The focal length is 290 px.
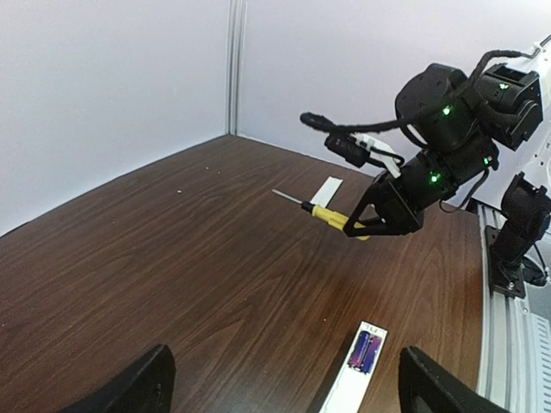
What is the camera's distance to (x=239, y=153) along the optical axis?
27.34 inches

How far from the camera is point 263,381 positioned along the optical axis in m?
0.240

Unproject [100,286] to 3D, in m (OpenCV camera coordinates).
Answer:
(-0.229, 0.091, 0.308)

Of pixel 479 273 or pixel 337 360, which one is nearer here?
pixel 337 360

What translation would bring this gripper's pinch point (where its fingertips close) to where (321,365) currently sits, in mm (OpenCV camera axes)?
(37, 96, 166)

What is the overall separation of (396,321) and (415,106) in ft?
0.777

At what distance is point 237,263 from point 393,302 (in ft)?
0.680

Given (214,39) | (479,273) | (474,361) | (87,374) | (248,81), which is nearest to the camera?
(87,374)

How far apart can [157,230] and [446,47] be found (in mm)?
664

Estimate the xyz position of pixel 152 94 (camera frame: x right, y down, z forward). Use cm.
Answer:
(-30.2, -28.0, 59.0)

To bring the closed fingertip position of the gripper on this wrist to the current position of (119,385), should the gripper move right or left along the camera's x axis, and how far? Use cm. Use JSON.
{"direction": "left", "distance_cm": 4.6}

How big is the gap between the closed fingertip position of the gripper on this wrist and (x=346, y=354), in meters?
0.209

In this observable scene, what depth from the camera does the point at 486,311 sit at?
318mm

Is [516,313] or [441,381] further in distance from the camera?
[516,313]

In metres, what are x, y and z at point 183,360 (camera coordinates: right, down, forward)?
(-0.096, 0.142, 0.248)

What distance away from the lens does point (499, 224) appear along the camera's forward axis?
0.521 meters

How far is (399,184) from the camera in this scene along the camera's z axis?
298 mm

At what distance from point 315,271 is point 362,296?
0.071m

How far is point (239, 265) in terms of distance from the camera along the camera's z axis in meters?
0.372

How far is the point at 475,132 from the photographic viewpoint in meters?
0.233

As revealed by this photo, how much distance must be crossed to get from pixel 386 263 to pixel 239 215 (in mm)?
242

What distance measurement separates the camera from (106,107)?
50.1cm

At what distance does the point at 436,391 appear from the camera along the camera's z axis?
64 mm

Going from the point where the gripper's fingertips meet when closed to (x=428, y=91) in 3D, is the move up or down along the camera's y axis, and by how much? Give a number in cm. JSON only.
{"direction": "up", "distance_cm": 16.2}

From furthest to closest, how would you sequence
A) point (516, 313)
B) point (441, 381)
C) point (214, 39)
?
point (214, 39), point (516, 313), point (441, 381)

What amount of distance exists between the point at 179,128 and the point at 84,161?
0.881ft

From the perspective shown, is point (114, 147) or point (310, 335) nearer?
point (310, 335)
